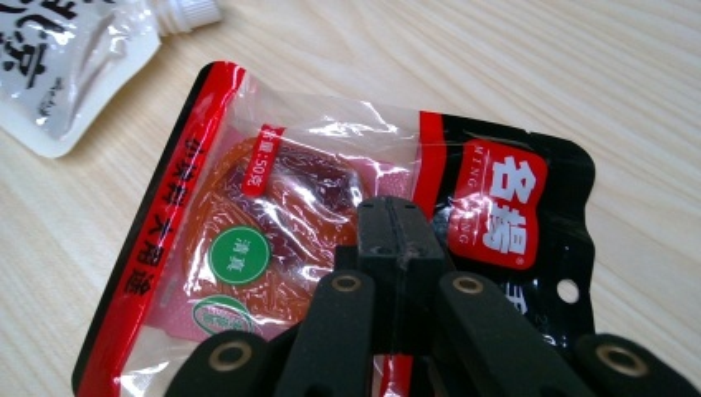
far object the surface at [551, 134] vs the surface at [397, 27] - The surface at [397, 27]
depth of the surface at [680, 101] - 14.7 cm
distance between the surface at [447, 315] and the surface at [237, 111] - 9.8 cm
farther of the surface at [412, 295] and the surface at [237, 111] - The surface at [237, 111]
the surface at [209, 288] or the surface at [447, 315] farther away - The surface at [209, 288]
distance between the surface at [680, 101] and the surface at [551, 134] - 5.8 cm
